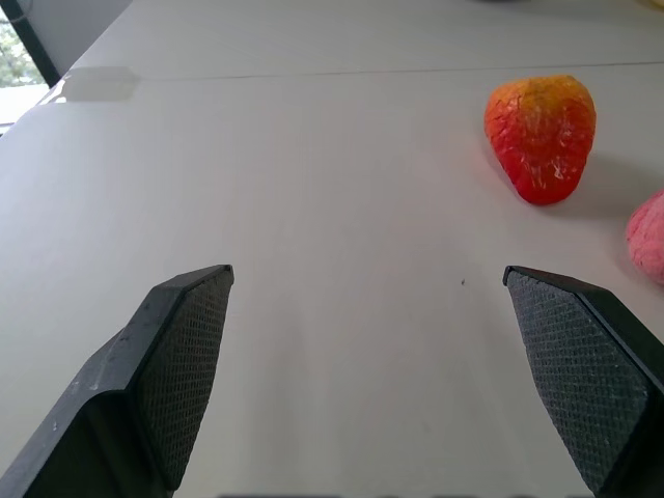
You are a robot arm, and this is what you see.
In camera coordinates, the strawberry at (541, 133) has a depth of 20 cm.
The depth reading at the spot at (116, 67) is 36 cm.
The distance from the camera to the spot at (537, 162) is 20 cm.
